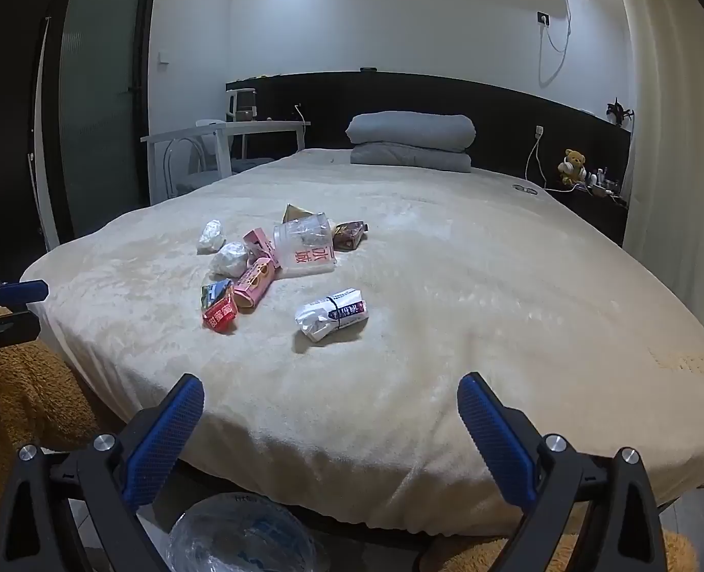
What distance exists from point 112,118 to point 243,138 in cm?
112.3

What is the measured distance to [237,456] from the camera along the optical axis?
260 mm

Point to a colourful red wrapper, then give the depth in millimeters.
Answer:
[218, 310], 322 millimeters

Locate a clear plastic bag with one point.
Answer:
(242, 554)

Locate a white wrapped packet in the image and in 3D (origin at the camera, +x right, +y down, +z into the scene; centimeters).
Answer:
[331, 314], at (-2.0, 2.8, 31.3)

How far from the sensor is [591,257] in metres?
0.604

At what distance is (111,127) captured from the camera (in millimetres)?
1134

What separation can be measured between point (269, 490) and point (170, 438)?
0.274 meters

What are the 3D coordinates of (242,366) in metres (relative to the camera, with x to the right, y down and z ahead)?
(-0.105, 0.078, 0.284)

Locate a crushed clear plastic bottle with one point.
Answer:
(306, 248)

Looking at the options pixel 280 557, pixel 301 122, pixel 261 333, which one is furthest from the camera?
pixel 301 122

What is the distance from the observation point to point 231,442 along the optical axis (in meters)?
0.255

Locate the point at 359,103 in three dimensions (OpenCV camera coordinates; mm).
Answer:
(73, -1214, 1843)

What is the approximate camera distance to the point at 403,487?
0.223 m

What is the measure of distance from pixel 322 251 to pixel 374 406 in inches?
8.30

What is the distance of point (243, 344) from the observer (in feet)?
1.018

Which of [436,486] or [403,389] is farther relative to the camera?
[403,389]

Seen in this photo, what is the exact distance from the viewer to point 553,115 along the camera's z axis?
60.55 inches

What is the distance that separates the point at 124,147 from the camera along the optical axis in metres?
1.262

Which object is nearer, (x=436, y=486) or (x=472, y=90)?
(x=436, y=486)

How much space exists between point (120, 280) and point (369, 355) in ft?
1.283
